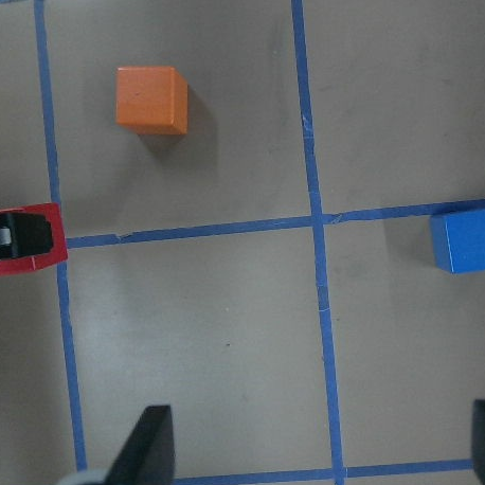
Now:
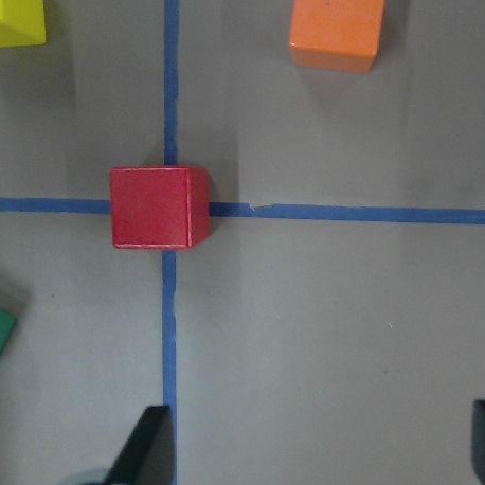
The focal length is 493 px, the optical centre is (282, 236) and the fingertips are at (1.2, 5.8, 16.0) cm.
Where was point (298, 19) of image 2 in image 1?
[120, 106]
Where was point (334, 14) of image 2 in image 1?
[142, 100]
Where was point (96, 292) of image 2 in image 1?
[11, 314]
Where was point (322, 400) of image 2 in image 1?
[185, 372]
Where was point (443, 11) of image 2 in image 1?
[231, 86]
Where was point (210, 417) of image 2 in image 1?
[104, 398]
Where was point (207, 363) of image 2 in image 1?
[97, 356]
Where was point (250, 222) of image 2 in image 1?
[118, 248]
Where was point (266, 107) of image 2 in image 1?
[119, 165]
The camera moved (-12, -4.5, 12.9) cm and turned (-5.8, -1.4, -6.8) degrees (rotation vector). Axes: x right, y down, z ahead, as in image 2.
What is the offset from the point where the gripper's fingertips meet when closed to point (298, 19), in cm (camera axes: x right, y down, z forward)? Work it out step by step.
Same point in image 1: (120, 106)
Lens distortion: small
Without the rotation = (120, 106) rotated by (5.8, 1.4, 6.8) degrees = (148, 34)
Parallax in x = 148 - 298 = -150 px
Pixels from centre = 148 - 282 = -134 px
Depth = (focal length * move right - pixels from centre * move ahead) / parallax = (493 * (-12) - (-134) * 12.9) / (-150) = (-5916 - (-1728.6)) / (-150) = -4187.4 / (-150) = 27.9 cm
Right of the camera = (x - centre x) * depth / focal length = (298 - 282) * 27.9 / 493 = 0.9 cm
Down from the camera = (y - centre y) * depth / focal length = (19 - 236) * 27.9 / 493 = -12.3 cm
From the fingertips = (right, down, depth) - fingertips = (0.9, -12.3, 27.9) - (1.2, 5.8, 16.0) = (-0.3, -18.1, 11.9) cm
Between the fingers? no
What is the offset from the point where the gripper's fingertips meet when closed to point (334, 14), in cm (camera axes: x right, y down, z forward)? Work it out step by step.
Same point in image 1: (142, 100)
Lens distortion: small
Without the rotation = (142, 100) rotated by (5.8, 1.4, 6.8) degrees = (171, 30)
Parallax in x = 171 - 334 = -163 px
Pixels from centre = 171 - 282 = -111 px
Depth = (focal length * move right - pixels from centre * move ahead) / parallax = (493 * (-12) - (-111) * 12.9) / (-163) = (-5916 - (-1431.9)) / (-163) = -4484.1 / (-163) = 27.5 cm
Right of the camera = (x - centre x) * depth / focal length = (334 - 282) * 27.5 / 493 = 2.9 cm
Down from the camera = (y - centre y) * depth / focal length = (14 - 236) * 27.5 / 493 = -12.4 cm
From the fingertips = (right, down, depth) - fingertips = (2.9, -12.4, 27.5) - (1.2, 5.8, 16.0) = (1.7, -18.2, 11.5) cm
Between the fingers? no
